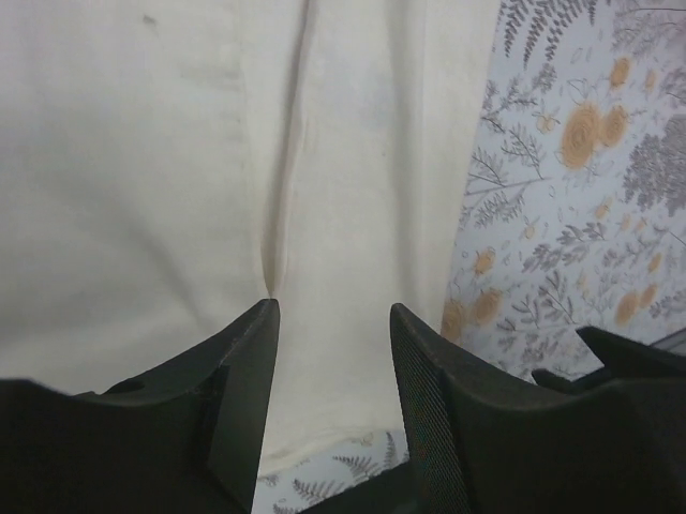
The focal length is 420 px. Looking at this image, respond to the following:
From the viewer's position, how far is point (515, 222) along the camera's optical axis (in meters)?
0.295

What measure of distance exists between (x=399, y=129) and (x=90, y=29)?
142mm

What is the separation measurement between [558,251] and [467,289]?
99 mm

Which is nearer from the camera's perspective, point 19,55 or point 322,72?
point 19,55

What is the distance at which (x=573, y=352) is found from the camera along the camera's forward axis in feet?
1.305

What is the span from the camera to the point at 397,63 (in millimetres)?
209

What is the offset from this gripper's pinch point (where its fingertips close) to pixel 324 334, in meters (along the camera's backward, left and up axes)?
(-0.088, 0.004, -0.024)

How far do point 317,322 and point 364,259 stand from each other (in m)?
0.044

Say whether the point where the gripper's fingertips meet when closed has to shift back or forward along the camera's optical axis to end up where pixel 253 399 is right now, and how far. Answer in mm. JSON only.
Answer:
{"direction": "back", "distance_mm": 41}

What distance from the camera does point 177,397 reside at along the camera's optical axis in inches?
2.53

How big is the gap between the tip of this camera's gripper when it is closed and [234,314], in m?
0.073

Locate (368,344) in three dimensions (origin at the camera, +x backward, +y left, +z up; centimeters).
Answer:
(-25.7, -2.0, -5.1)

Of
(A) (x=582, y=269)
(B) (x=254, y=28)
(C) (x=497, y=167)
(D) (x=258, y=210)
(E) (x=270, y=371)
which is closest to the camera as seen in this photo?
(E) (x=270, y=371)

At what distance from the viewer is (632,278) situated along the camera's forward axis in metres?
0.411

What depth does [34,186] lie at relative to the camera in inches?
5.98

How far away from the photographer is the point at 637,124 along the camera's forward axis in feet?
1.095

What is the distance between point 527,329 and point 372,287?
0.175 m

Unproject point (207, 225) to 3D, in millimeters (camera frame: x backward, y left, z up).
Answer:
(-187, 57, 16)

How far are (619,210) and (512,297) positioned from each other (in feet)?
0.448

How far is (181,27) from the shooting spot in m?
0.159

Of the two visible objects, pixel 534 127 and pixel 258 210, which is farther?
pixel 534 127

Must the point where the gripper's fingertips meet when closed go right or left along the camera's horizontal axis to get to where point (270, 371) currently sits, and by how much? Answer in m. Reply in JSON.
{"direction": "left", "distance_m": 0.019}

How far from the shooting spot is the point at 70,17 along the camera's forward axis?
142mm

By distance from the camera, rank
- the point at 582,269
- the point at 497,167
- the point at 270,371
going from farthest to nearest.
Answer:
the point at 582,269 → the point at 497,167 → the point at 270,371

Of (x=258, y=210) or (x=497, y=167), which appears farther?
(x=497, y=167)

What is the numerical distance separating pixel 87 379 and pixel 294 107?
0.150 meters

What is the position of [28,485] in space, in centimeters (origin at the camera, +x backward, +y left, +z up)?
(-3.5, 2.6, -1.9)
